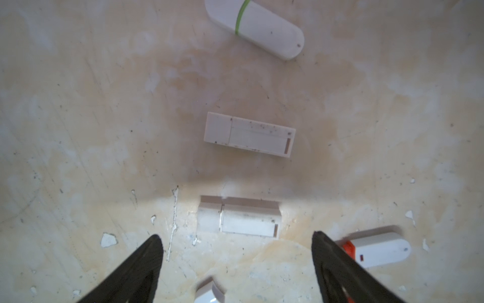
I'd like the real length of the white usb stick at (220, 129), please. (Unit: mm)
Roughly 57 mm
